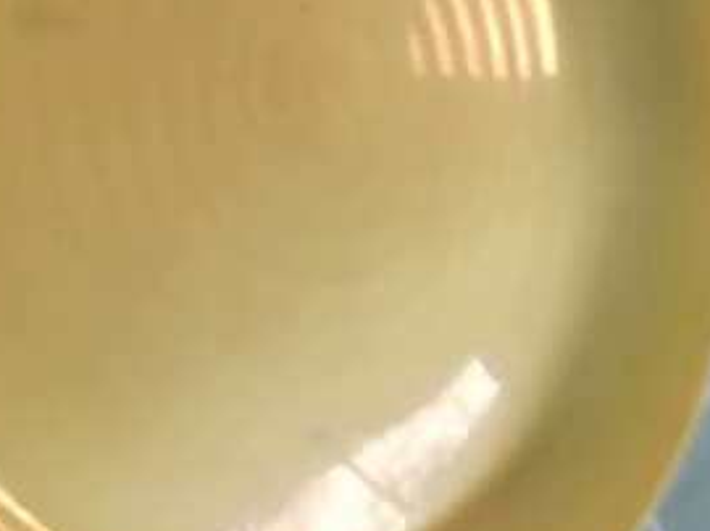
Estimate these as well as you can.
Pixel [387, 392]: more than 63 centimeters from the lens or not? Nope
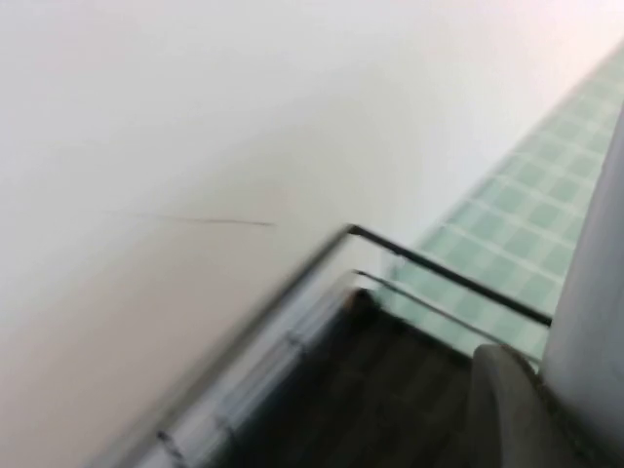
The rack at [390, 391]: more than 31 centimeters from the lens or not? Yep
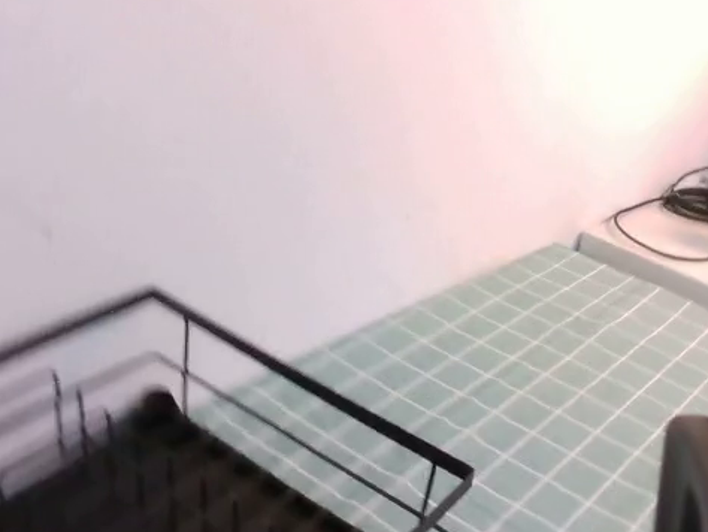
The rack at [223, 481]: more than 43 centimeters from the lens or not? Yep
